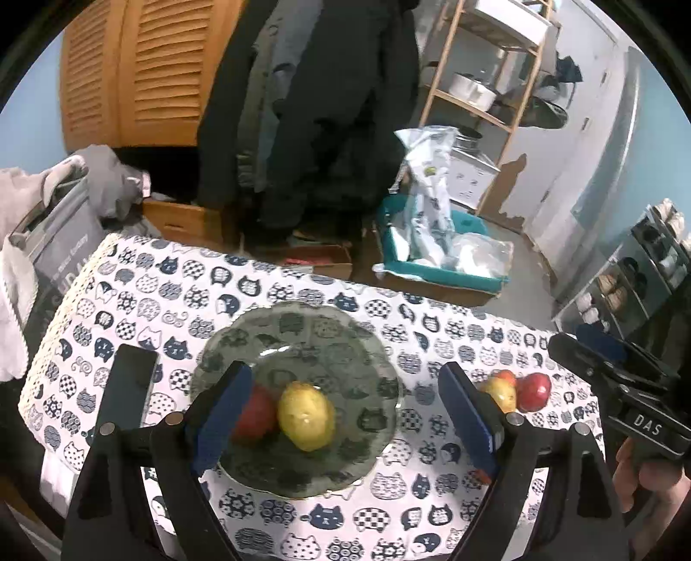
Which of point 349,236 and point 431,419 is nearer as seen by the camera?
point 431,419

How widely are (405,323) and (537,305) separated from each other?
1.261 m

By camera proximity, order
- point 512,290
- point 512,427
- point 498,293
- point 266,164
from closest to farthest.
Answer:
1. point 512,427
2. point 266,164
3. point 498,293
4. point 512,290

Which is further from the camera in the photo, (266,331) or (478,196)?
(478,196)

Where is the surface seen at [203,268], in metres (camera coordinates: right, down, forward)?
(-0.222, -0.036, 0.378)

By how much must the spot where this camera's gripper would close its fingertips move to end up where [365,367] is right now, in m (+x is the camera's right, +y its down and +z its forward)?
(0.029, 0.066, 0.213)

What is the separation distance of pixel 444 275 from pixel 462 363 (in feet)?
0.753

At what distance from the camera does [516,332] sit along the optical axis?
44.9 cm

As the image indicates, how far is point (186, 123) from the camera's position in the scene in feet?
1.575

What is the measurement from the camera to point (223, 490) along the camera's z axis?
0.688ft

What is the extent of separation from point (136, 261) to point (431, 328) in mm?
520

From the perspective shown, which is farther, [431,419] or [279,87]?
[279,87]

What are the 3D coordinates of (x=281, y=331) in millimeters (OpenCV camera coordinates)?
(-88, 57, 367)

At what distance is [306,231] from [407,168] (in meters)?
0.461

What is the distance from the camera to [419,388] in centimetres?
33.9

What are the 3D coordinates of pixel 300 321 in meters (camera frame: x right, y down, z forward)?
(-0.061, 0.043, 0.374)

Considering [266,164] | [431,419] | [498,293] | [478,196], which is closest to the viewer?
[431,419]

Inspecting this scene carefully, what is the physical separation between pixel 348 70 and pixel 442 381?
20.48 inches

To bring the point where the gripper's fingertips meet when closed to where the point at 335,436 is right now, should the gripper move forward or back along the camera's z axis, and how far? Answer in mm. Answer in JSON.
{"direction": "forward", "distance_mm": 156}

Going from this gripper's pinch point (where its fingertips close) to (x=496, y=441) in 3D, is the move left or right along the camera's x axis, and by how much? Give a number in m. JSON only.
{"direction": "right", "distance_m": 0.047}

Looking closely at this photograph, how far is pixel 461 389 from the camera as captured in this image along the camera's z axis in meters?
0.088

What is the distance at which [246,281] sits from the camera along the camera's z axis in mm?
387

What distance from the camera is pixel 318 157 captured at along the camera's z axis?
49.4cm

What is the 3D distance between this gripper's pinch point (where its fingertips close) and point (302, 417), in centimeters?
15.1

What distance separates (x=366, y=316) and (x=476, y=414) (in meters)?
0.320

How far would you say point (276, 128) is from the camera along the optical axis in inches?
17.00

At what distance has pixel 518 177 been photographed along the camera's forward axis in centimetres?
136.1
